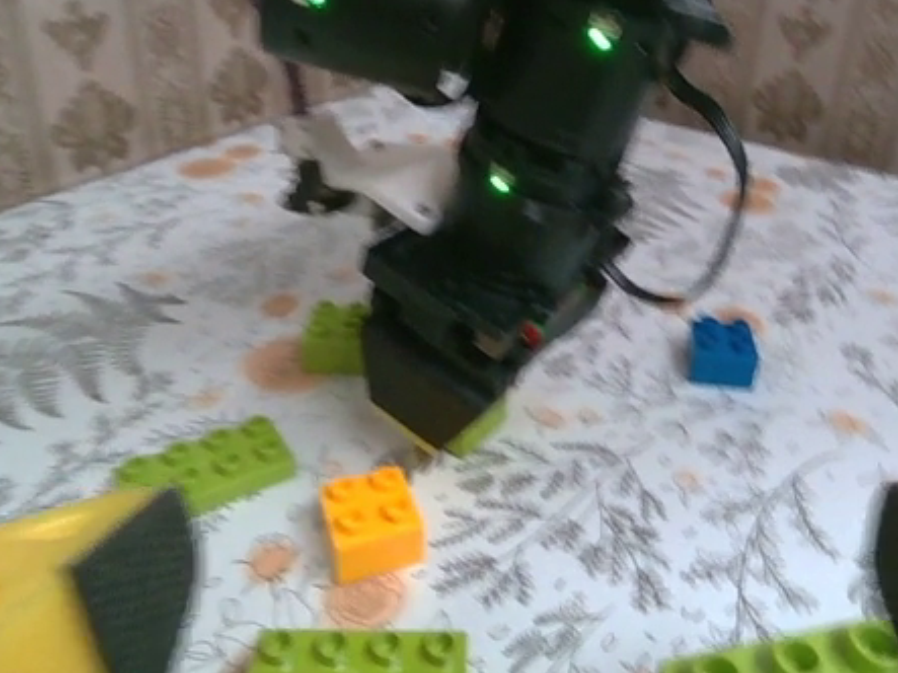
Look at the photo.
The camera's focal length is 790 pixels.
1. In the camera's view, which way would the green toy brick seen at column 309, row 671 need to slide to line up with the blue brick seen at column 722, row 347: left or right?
right
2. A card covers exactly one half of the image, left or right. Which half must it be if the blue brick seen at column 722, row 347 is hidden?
right
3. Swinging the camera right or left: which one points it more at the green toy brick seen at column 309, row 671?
left
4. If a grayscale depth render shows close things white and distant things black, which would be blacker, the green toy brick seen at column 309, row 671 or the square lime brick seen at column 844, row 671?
the green toy brick
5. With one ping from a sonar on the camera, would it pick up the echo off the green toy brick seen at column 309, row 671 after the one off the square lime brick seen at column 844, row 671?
yes
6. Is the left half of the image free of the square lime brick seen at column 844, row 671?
yes
